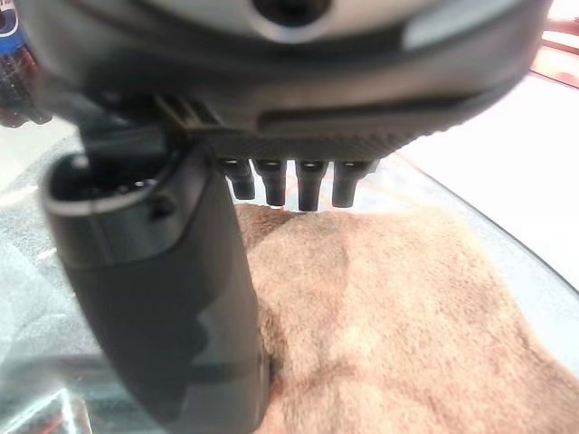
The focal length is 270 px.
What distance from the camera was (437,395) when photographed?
11.0 centimetres

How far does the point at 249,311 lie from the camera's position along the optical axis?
0.079m

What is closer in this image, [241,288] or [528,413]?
[241,288]

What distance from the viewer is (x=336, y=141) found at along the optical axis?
6.9 centimetres

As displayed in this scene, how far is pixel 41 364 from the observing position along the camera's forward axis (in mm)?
146

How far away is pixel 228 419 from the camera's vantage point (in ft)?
0.275

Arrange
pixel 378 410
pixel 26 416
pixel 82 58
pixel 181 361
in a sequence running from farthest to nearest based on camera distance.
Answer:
pixel 26 416 > pixel 378 410 > pixel 181 361 > pixel 82 58

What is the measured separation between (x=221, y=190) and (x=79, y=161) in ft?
0.087

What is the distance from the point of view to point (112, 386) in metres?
0.141

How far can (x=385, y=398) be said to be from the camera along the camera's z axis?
0.102m

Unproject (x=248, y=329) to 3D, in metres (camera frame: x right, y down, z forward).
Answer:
(-0.012, 0.031, 0.079)

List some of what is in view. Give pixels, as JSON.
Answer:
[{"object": "cloth", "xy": [389, 308]}]

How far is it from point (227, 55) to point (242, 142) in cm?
2.1

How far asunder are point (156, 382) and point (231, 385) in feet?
0.071

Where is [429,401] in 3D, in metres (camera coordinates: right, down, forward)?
(0.057, 0.072, 0.108)

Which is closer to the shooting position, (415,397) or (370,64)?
(370,64)

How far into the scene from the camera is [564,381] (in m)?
0.117
